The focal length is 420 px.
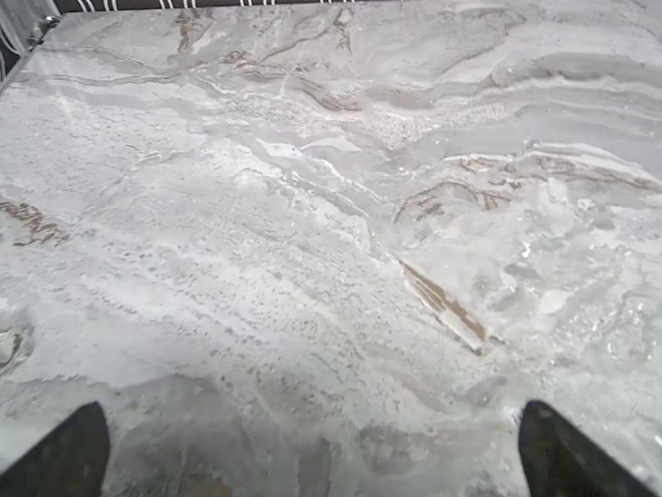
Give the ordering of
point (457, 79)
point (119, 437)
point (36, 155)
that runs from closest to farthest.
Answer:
point (119, 437) → point (36, 155) → point (457, 79)

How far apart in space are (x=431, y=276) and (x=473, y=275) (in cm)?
2.0

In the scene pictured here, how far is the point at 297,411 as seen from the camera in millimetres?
173

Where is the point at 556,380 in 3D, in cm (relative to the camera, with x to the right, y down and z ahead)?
(9.0, 4.8, 17.9)

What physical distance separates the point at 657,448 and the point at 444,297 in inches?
3.44

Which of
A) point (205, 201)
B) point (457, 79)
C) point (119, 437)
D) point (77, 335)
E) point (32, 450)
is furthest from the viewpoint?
point (457, 79)

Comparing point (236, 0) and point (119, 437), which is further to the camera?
point (236, 0)

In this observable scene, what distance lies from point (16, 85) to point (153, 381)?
270mm

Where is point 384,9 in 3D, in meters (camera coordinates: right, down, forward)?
(0.048, -0.203, 0.364)

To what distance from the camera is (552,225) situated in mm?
224

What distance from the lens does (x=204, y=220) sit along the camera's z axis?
9.02 inches

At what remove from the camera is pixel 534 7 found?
1.182 feet

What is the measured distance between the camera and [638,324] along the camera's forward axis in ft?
0.628

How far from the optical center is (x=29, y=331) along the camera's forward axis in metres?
0.193

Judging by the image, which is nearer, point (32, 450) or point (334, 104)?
point (32, 450)

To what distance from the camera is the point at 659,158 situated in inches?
9.90

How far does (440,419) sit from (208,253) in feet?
0.419

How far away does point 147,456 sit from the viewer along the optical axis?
0.539ft

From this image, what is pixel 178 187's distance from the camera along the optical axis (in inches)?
9.60

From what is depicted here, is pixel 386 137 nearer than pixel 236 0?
Yes

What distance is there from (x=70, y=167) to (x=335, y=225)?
0.557 ft

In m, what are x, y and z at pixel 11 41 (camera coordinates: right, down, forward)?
(-0.321, -0.194, 0.394)

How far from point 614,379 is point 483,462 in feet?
0.212
